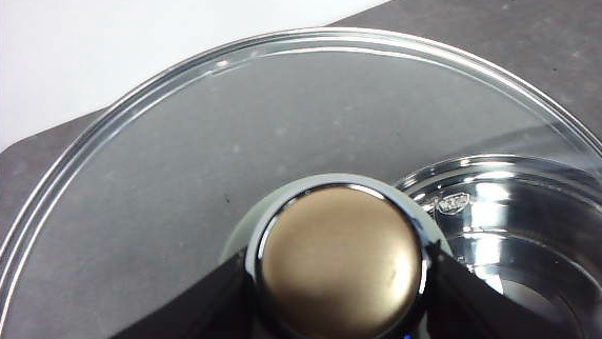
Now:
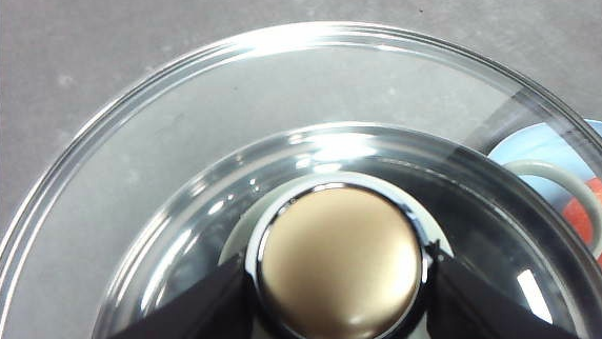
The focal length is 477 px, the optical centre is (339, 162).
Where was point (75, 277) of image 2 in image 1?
hidden
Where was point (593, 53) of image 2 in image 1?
out of view
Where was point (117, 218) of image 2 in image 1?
hidden
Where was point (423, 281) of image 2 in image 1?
moved
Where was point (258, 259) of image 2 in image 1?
moved
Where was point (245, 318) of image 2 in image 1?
on the gripper
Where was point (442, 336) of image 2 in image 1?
on the gripper
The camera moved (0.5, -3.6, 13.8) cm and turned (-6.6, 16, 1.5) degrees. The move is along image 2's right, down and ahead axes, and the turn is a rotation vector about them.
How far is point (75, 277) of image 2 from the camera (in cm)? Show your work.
Match in image 1: hidden, so can't triangulate
Depth ≈ 36.4 cm
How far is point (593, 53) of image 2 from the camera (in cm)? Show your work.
Match in image 1: out of view, so can't triangulate
Depth ≈ 50.4 cm
